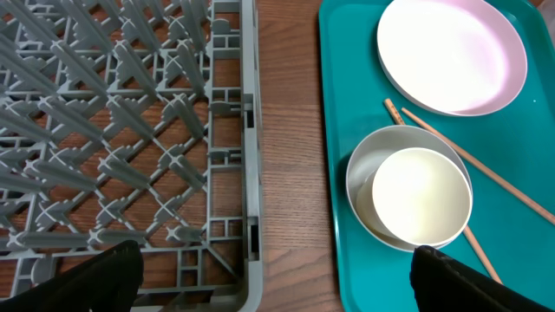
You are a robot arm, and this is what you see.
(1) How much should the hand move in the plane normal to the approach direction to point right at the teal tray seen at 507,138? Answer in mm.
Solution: 274 to the right / 54 down
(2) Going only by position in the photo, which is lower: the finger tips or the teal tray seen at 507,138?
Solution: the finger tips
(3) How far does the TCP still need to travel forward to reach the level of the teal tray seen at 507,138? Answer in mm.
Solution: 239
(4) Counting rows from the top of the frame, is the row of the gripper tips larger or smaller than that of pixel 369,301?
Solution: smaller
